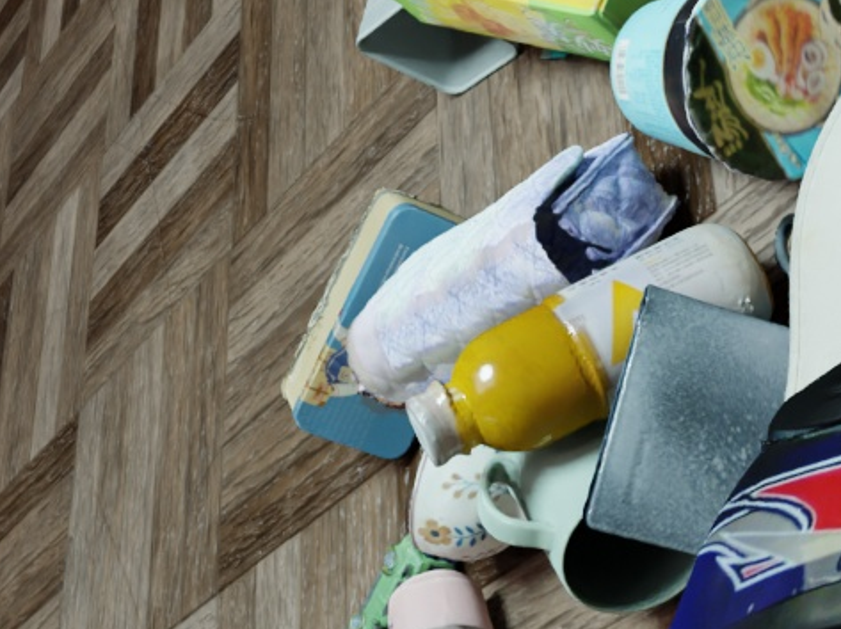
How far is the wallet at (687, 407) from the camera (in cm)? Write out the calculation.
Edge pixels: (724, 309), (656, 547)
Real span ≈ 11.9 cm
Span in the image = √((724 − 656)² + (547 − 309)²) = 248 px
Focal length ≈ 1630 px
Distance = focal length × real span / span in the image = 1630 × 11.9 / 248 = 78.2 cm
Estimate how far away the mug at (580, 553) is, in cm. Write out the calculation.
Edge pixels: (523, 452), (641, 610)
Real span ≈ 10.2 cm
Span in the image = √((641 − 523)² + (610 − 452)²) = 197 px
Distance = focal length × real span / span in the image = 1630 × 10.2 / 197 = 84.4 cm
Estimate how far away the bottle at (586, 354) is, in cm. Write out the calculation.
Edge pixels: (417, 438), (761, 266)
Real span ≈ 19.3 cm
Span in the image = √((761 − 417)² + (438 − 266)²) = 385 px
Distance = focal length × real span / span in the image = 1630 × 19.3 / 385 = 81.7 cm
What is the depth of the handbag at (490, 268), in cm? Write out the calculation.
Edge pixels: (349, 365), (649, 169)
Real span ≈ 20.7 cm
Span in the image = √((649 − 349)² + (365 − 169)²) = 358 px
Distance = focal length × real span / span in the image = 1630 × 20.7 / 358 = 94.2 cm
